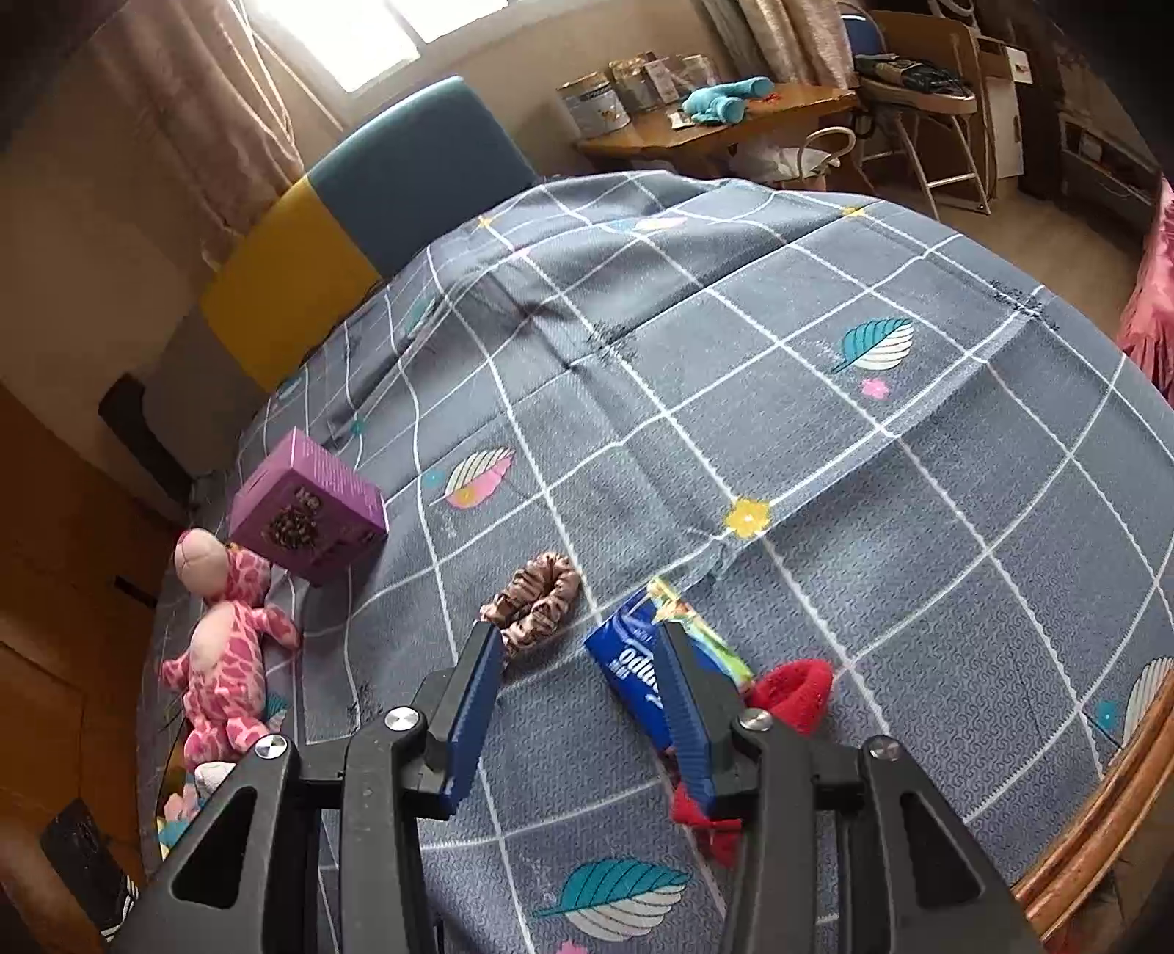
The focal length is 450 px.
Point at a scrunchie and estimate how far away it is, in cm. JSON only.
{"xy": [527, 610], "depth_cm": 26.7}
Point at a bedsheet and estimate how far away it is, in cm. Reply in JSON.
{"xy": [808, 409], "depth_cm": 25.7}
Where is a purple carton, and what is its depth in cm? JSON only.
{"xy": [303, 511], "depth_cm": 32.6}
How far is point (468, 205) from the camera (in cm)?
71.3
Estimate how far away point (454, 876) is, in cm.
19.3
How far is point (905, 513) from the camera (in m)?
0.196
